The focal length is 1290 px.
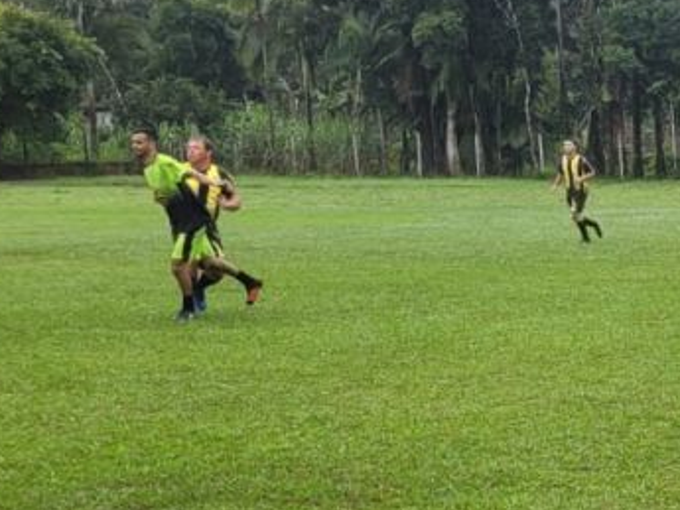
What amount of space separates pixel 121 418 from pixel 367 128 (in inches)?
2064

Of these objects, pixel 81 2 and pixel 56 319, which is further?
pixel 81 2

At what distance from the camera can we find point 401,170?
59935mm

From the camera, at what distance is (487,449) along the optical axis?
22.1 feet

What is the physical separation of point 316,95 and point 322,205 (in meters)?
32.9

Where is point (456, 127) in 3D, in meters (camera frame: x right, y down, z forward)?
(5.10, -5.63, 56.58)

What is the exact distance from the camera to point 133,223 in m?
27.8

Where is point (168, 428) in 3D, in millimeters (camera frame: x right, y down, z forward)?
(-984, 1001, 7555)

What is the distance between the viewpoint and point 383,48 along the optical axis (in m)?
54.8

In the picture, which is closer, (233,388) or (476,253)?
(233,388)

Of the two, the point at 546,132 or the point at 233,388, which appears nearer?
the point at 233,388

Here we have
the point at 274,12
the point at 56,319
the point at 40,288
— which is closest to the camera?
the point at 56,319

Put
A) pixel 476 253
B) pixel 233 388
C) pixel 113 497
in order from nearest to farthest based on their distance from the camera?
pixel 113 497, pixel 233 388, pixel 476 253

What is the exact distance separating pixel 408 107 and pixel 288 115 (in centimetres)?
1111

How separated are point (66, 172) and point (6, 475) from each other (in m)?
52.8

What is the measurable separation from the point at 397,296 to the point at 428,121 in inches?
1736

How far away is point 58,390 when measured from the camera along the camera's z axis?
347 inches

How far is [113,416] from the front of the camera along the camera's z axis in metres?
7.93

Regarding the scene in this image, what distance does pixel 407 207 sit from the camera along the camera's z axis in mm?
32774

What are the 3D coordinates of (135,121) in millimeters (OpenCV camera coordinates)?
(-9936, -6528, 64171)

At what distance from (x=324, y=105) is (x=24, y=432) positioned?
56634mm

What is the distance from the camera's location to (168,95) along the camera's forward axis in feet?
208

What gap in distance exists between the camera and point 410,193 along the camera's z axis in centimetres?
4023
